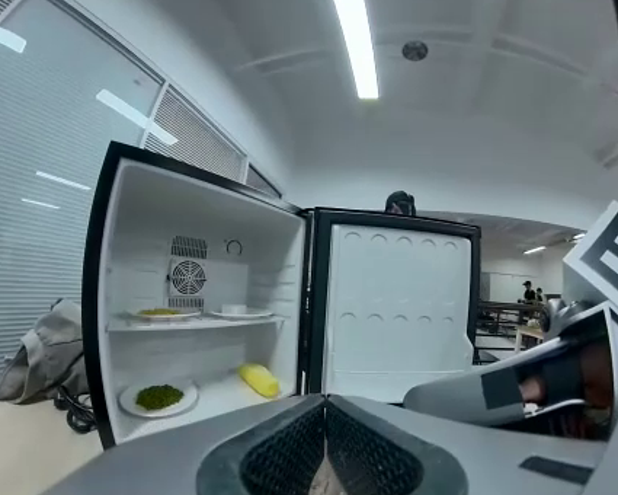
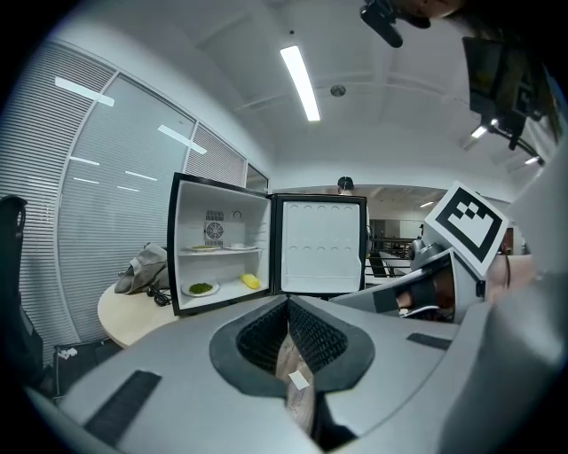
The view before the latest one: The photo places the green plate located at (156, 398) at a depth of 1.0 feet.
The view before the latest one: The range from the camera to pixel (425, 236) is 1.5 feet.
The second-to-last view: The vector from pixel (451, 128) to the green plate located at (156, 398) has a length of 12.0 feet.
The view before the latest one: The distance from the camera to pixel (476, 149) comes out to 7.8 feet.
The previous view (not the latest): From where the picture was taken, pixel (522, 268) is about 9.7 feet away.
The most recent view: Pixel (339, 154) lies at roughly 8.4 feet from the camera.
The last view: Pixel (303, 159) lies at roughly 9.4 feet from the camera.
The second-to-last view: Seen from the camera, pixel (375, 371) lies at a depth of 1.4 feet.
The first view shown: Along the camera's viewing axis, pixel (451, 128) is 8.3 feet out.
